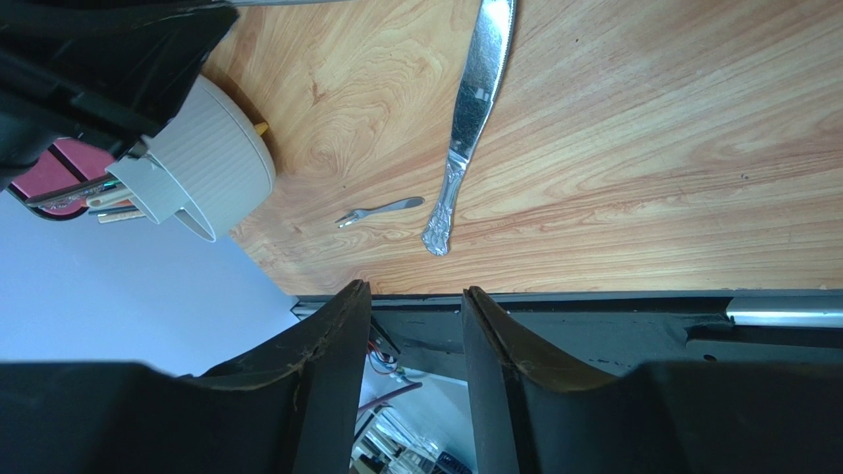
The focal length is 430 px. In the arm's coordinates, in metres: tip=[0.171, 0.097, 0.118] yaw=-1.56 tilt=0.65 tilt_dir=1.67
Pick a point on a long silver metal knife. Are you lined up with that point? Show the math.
Long silver metal knife: at (481, 70)
Going straight down, the gripper lands at: (554, 122)
Error right in the image ≈ -0.040 m
Error up in the image ≈ 0.015 m
Image right, in the arm's axes = (cos(yaw), sin(yaw)) = (cos(-1.56), sin(-1.56)) = (0.011, -1.000)
Image up, in the arm's axes = (-sin(yaw), cos(yaw)) = (1.000, 0.011)
Move = error right × image right + error up × image up = -0.040 × (0.011, -1.000) + 0.015 × (1.000, 0.011) = (0.015, 0.040) m
Target = tip + move = (0.171, 0.097) + (0.015, 0.040) = (0.186, 0.137) m
Distance to move = √(0.015² + 0.040²) = 0.043 m
Lined up (within 0.02 m)? 0.043 ≥ 0.02, so no
